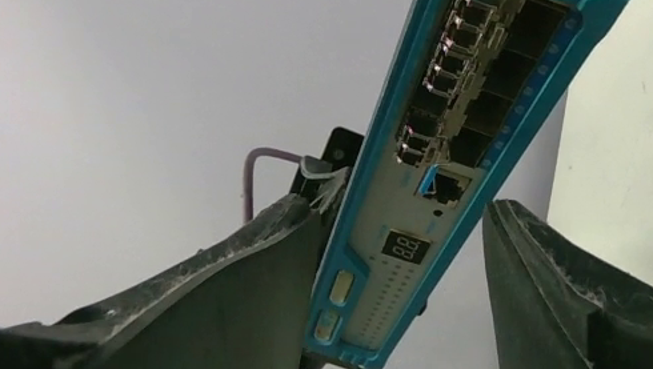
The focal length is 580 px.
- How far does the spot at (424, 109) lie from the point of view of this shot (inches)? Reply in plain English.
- Estimated at 6.2 inches.
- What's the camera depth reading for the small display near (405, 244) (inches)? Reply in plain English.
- Depth: 8.2 inches.
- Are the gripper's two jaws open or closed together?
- The two jaws are apart, in an open position.
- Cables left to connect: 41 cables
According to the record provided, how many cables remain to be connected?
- 41 cables
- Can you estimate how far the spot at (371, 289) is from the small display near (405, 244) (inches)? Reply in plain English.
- Best guess: 1.4 inches.
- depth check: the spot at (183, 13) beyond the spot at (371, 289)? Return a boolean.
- true
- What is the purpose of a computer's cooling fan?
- A cooling fan moves air through the computer to carry heat away from its components.
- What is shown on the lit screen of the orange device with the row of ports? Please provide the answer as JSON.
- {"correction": "The device with the row of ports is trimmed in blue, not orange, and its two-digit display appears unlit."}
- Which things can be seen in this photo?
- The photo shows two dark gripper fingers, a piece of networking equipment with ports, a thin purplish cable or loop, and a pale background surface.
